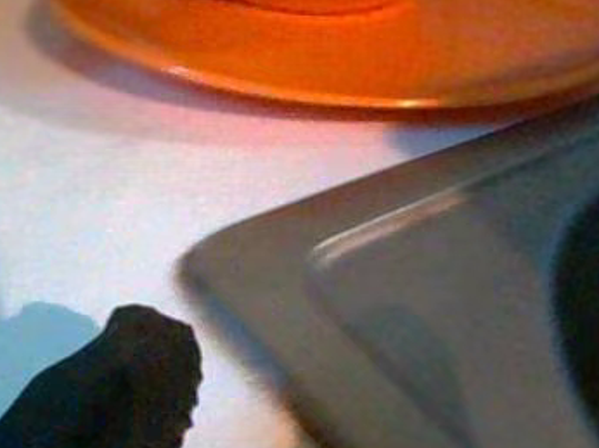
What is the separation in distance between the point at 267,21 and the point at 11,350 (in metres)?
0.17

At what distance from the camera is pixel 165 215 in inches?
7.44

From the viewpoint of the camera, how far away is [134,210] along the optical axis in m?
0.19

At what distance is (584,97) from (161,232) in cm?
16.0

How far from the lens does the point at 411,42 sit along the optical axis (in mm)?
266

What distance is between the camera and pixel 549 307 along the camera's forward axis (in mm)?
161

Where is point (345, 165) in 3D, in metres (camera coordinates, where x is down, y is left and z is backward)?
(-0.017, -0.014, -0.209)

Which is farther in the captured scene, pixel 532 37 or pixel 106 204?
pixel 532 37

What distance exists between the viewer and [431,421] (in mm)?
133

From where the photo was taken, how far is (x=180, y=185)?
0.655 ft

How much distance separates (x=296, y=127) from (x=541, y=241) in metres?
0.09

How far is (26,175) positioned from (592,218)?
164 millimetres

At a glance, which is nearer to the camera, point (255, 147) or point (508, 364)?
point (508, 364)

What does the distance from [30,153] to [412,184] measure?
111mm

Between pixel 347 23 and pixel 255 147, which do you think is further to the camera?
pixel 347 23

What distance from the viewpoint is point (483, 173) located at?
0.670ft

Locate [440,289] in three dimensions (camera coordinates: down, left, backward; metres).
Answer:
(0.016, -0.034, -0.164)

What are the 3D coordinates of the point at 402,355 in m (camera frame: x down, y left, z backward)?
(0.028, -0.022, -0.146)

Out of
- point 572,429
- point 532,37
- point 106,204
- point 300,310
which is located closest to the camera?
point 572,429

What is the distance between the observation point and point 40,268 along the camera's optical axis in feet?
0.56

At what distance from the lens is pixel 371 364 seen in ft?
0.47

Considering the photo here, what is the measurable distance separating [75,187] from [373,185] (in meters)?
0.08

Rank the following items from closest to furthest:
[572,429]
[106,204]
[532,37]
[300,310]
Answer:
[572,429], [300,310], [106,204], [532,37]
